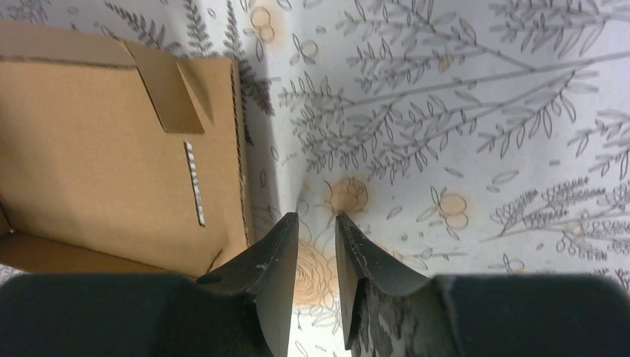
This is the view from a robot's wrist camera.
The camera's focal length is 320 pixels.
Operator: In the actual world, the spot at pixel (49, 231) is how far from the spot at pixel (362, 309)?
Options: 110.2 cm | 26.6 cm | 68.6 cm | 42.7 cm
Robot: 26.6 cm
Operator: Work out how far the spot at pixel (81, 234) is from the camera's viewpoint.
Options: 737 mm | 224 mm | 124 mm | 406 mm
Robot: 224 mm
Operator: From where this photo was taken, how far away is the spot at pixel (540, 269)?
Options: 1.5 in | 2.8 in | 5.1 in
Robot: 5.1 in
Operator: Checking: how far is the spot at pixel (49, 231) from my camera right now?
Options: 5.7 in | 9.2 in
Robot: 9.2 in
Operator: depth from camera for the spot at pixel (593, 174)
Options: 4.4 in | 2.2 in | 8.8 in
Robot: 4.4 in
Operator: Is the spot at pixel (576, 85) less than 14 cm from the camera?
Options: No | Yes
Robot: Yes
